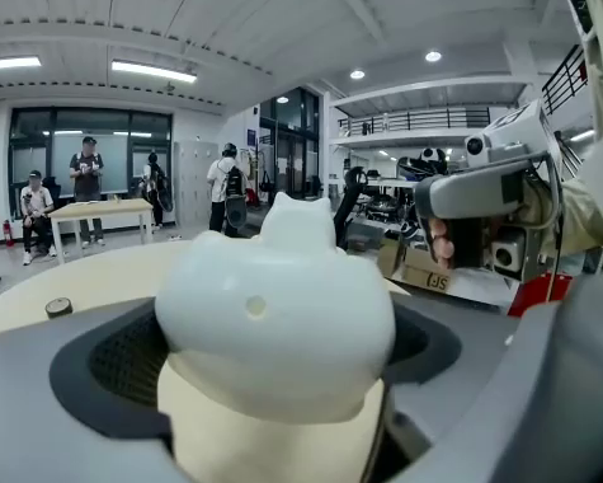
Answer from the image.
<question>From where this photo was taken, how far away is pixel column 231, row 183 (meters)?</question>
<answer>Pixel column 231, row 183 is at a depth of 2.65 m.</answer>
<question>how far apart the cardboard box at pixel column 436, row 276 and pixel column 104, row 121
Use meters.</question>
<answer>A straight line from the cardboard box at pixel column 436, row 276 to pixel column 104, row 121 would be 5.78 m long.</answer>
<question>Depth of the cardboard box at pixel column 436, row 276 from the viewer (meters)?</question>
<answer>The cardboard box at pixel column 436, row 276 has a depth from the camera of 1.49 m.</answer>
<question>Measure pixel column 405, row 228 to pixel column 400, row 125, straight line. Use meters.</question>
<answer>Measured in 3D, the distance from pixel column 405, row 228 to pixel column 400, row 125 is 7.07 m.</answer>
<question>How far from the camera would you say pixel column 352, row 127 is (meters)?</question>
<answer>The distance from the camera to pixel column 352, row 127 is 2.28 m.</answer>
<question>So how far away from us is pixel column 405, row 228 in this picture (meters)?</question>
<answer>From the viewpoint of this photo, pixel column 405, row 228 is 1.62 m away.</answer>
<question>Report the depth value at pixel column 246, row 42. Use meters.</question>
<answer>The distance from the camera to pixel column 246, row 42 is 1.66 m.</answer>
<question>How far is pixel column 400, row 125 from where the picture was taken (meters)?</question>
<answer>The camera depth at pixel column 400, row 125 is 6.35 m.</answer>
